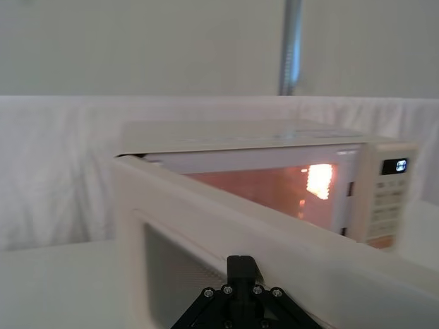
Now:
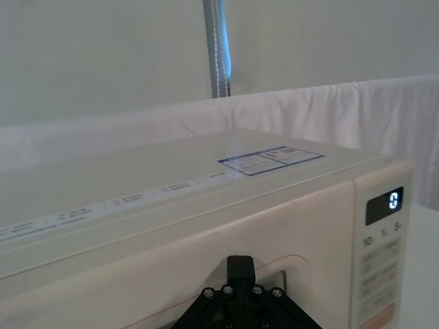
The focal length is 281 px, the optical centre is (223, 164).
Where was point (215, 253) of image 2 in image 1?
[300, 162]
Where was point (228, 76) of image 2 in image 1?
[294, 81]
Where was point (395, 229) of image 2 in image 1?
[400, 184]
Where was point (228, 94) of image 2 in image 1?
[292, 94]
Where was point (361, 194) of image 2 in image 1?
[379, 154]
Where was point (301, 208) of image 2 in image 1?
[344, 152]
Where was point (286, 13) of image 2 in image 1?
[350, 33]
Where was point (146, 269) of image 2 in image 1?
[272, 159]
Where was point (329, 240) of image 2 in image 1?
[357, 175]
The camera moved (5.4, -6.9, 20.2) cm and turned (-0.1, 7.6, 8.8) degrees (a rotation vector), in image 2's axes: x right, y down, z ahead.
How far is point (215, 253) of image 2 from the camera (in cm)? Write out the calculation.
In image 1: (300, 162)
Lens distortion: small
With the camera's turn undone = (300, 162) rotated by (0.1, -7.6, -8.8) degrees = (260, 153)
Parallax in y = 153 - 253 = -100 px
Pixels from centre = 153 - 164 = -11 px
Depth = (focal length · move down - pixels from centre · move ahead) / parallax = (281 · (-6.9) - (-11) · 20.2) / (-100) = (-1938.9 - (-222.2)) / (-100) = -1716.7 / (-100) = 17.2 cm
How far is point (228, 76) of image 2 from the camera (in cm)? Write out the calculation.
In image 1: (294, 81)
Lens distortion: small
With the camera's turn undone = (294, 81) rotated by (0.1, -7.6, -8.8) degrees = (242, 75)
Parallax in x = 242 - 228 = 14 px
Pixels from centre = 242 - 223 = 19 px
Depth = (focal length · move right - pixels from centre · move ahead) / parallax = (281 · 5.4 - 19 · 20.2) / 14 = (1517.4 - 383.8) / 14 = 1133.6 / 14 = 81.0 cm
